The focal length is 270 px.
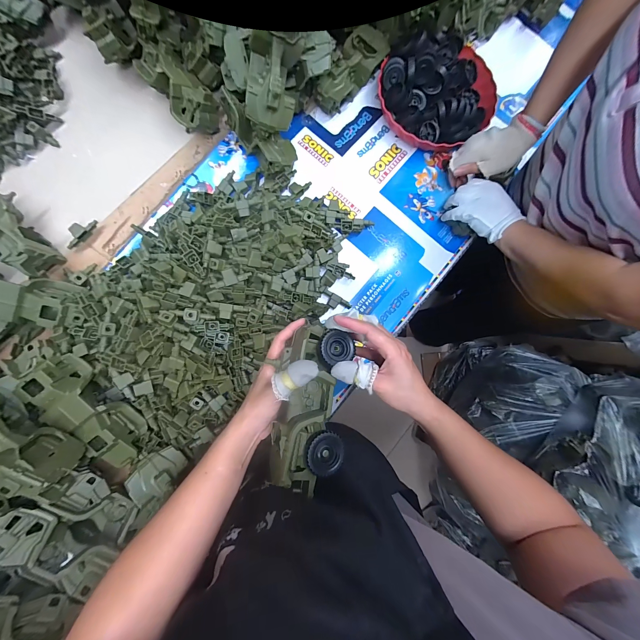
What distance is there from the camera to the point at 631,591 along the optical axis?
0.17m

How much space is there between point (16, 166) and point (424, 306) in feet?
4.46

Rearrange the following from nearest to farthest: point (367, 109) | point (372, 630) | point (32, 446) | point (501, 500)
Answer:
point (372, 630) < point (501, 500) < point (32, 446) < point (367, 109)

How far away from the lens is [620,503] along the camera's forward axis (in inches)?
23.93

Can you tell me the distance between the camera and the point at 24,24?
496mm

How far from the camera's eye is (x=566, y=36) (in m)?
0.39

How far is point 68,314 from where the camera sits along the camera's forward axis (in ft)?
1.44

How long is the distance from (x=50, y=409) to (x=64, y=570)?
0.669 feet

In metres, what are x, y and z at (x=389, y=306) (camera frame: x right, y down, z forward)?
(0.141, -0.027, 0.546)

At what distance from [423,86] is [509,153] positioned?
22.8 cm

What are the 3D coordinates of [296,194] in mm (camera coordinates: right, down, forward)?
(-46, -249, 536)

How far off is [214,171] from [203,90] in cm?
12.7

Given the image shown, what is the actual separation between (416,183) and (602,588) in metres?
0.61

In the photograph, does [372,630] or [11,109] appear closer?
[372,630]

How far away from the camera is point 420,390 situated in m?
0.28

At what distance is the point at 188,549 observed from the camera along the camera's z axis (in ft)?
0.82

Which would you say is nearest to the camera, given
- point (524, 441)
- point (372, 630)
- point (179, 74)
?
point (372, 630)

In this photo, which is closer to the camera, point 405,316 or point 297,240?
point 297,240

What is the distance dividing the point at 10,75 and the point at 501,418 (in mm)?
1370

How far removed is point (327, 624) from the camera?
158 millimetres

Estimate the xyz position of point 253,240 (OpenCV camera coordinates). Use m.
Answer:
(-0.117, -0.141, 0.475)

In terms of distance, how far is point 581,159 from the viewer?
33.7 cm

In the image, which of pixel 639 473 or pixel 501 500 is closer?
pixel 501 500
